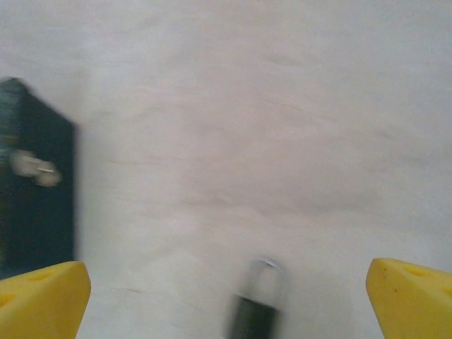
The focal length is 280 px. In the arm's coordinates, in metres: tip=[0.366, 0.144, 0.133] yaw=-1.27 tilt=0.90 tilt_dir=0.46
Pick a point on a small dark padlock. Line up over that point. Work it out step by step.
Small dark padlock: at (255, 316)
Where the gripper would land: (260, 286)
Gap right in the picture ≈ -0.005 m
Gap up in the picture ≈ -0.018 m
Picture right, in the arm's axes = (cos(yaw), sin(yaw)) = (cos(-1.27), sin(-1.27)) = (0.296, -0.955)
Picture up, in the arm's axes = (-sin(yaw), cos(yaw)) = (0.955, 0.296)
Move = gap right × picture right + gap up × picture up = -0.005 × (0.296, -0.955) + (-0.018) × (0.955, 0.296) = (-0.019, -0.001) m
New position = tip + move = (0.366, 0.144) + (-0.019, -0.001) = (0.347, 0.143) m
Length of the move = √((-0.019)² + (-0.001)²) = 0.019 m
Lined up before moving (within 0.02 m)? 0.019 < 0.02, so yes
